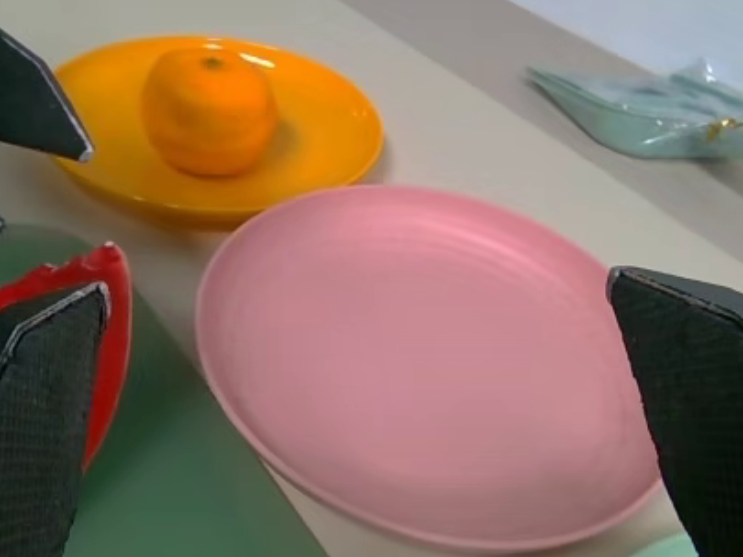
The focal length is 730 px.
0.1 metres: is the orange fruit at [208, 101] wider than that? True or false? False.
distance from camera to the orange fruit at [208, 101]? 370 millimetres.
